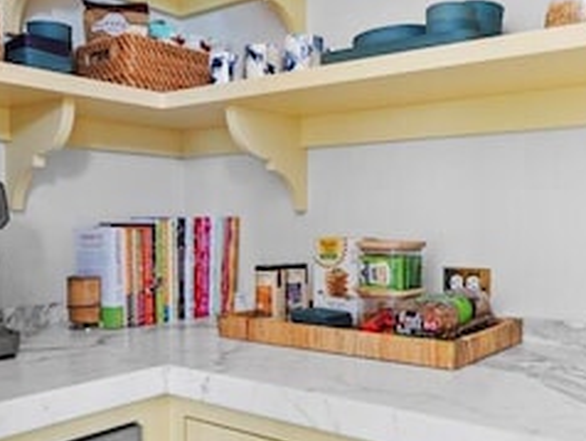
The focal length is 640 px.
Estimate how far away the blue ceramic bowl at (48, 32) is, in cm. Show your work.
Edges: (25, 24), (73, 34)
Actual size ~ 11.4 cm
Size in pixels = sqrt((73 - 25)**2 + (34 - 24)**2) = 49 px
Depth = focal length * actual size / size in pixels = 640 * 11.4 / 49 = 148.9 cm
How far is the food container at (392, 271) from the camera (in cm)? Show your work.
Edges: (358, 268), (423, 268)
Actual size ~ 13.9 cm
Size in pixels = 423 - 358 = 65 px
Depth = focal length * actual size / size in pixels = 640 * 13.9 / 65 = 136.9 cm
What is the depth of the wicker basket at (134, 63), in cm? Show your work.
Edges: (76, 49), (210, 76)
Actual size ~ 33.7 cm
Size in pixels = sqrt((210 - 76)**2 + (76 - 49)**2) = 137 px
Depth = focal length * actual size / size in pixels = 640 * 33.7 / 137 = 157.4 cm
